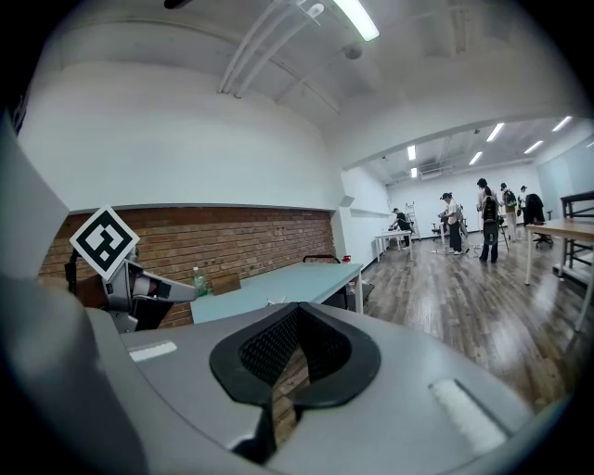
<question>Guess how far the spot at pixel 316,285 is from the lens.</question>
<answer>0.82 m</answer>
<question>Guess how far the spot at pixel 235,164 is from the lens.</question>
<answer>1.13 m</answer>
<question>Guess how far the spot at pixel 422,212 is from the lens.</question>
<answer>4.78 m</answer>
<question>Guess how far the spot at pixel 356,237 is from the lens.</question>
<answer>2.96 m</answer>
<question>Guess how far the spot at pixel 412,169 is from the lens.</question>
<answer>4.09 m</answer>
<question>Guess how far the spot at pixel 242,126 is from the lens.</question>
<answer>1.22 m</answer>
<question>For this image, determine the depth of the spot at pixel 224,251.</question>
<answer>1.11 m</answer>
